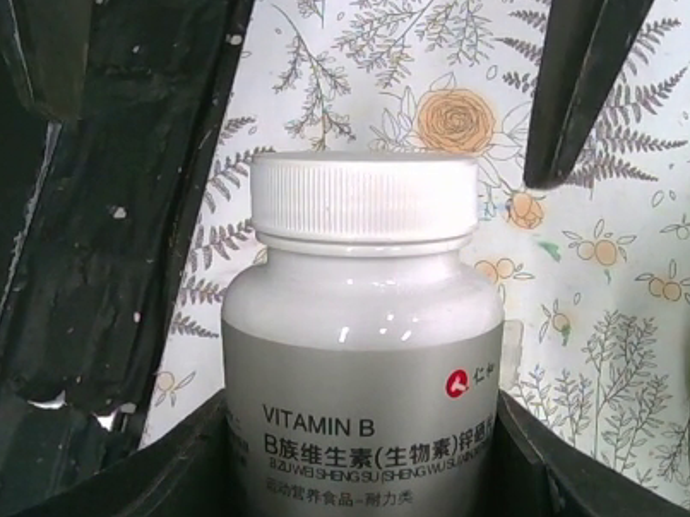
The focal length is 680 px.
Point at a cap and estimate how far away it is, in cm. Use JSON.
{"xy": [329, 196], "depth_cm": 9.9}
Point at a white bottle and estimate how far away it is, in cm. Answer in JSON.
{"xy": [363, 336], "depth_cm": 10.0}
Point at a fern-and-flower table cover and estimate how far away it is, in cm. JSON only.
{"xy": [394, 36], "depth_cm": 34.8}
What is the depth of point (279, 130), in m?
0.332
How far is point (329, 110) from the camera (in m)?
0.336
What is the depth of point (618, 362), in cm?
31.4
